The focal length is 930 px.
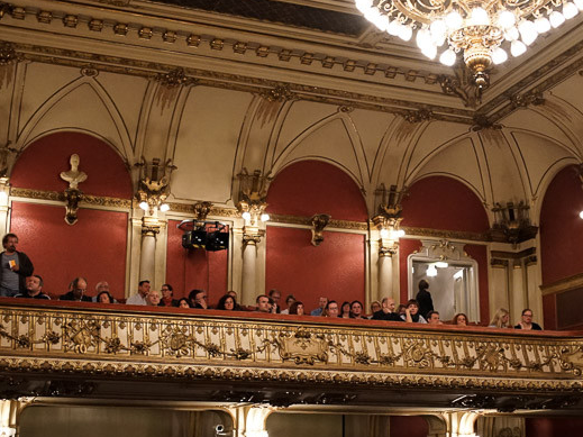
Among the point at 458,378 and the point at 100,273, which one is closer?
the point at 458,378

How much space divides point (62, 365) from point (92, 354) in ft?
1.47

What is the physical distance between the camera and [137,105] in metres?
16.4

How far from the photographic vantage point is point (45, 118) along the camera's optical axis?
16.2 meters

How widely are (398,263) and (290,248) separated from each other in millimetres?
2208

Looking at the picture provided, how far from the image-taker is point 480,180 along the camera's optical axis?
19068 mm

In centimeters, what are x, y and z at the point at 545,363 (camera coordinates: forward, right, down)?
(1439, 397, 226)

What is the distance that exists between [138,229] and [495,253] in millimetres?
7310

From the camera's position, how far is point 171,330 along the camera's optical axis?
41.8 ft

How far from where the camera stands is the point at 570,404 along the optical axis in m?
15.2

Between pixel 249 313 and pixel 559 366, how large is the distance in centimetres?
507

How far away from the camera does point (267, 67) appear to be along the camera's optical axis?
16.1 metres

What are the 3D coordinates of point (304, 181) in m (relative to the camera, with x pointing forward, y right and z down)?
(17.93, 0.26, -0.70)

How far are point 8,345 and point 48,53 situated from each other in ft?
17.8

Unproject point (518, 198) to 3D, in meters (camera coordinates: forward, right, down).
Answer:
(19.06, 4.66, -0.41)

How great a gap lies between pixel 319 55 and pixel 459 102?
10.2ft

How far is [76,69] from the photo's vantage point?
15732mm

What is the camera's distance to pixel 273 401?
14182mm

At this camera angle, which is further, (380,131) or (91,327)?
(380,131)

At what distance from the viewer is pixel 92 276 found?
1625 cm

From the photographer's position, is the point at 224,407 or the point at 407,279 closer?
the point at 224,407
